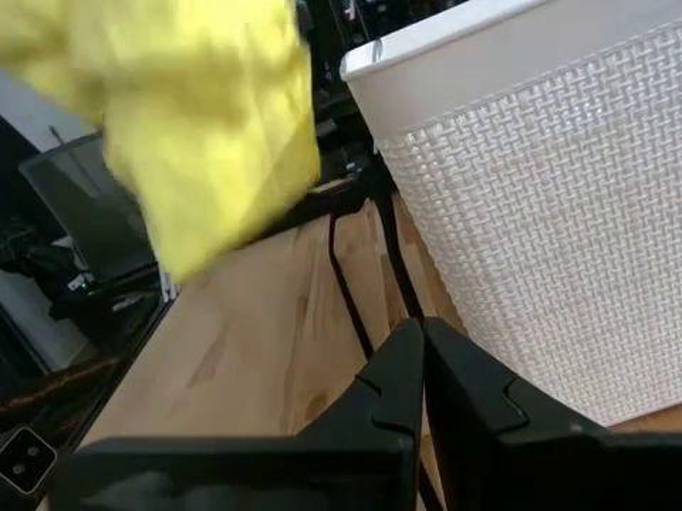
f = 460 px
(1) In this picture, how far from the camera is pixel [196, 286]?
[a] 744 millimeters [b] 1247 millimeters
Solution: [a] 744 millimeters
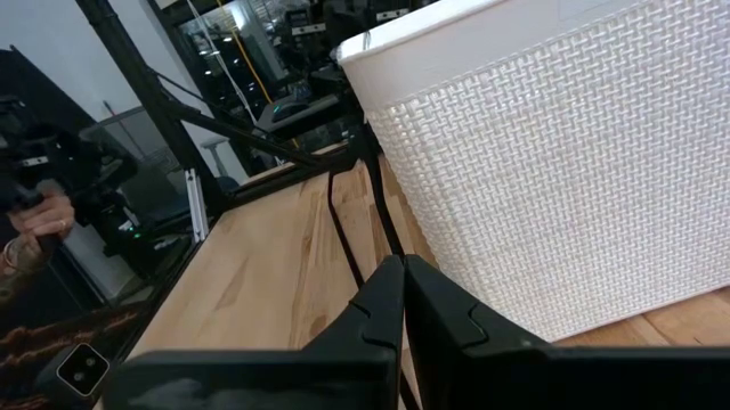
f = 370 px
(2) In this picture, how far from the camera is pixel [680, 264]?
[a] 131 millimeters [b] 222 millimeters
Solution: [b] 222 millimeters
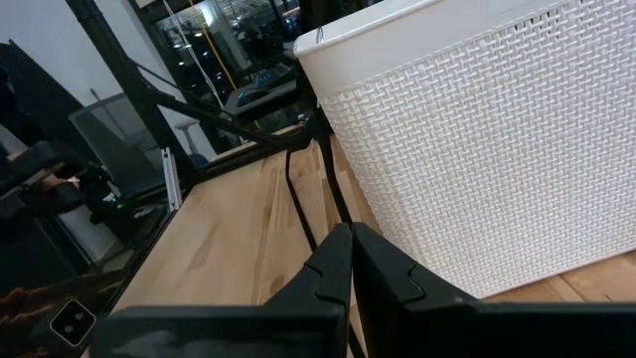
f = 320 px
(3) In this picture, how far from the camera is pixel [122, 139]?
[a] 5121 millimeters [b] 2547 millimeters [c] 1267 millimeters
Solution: [b] 2547 millimeters
